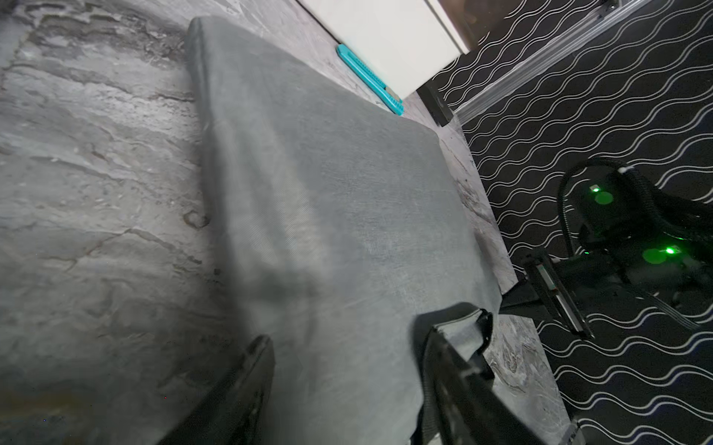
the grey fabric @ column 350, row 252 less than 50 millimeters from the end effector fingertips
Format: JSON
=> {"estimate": false}
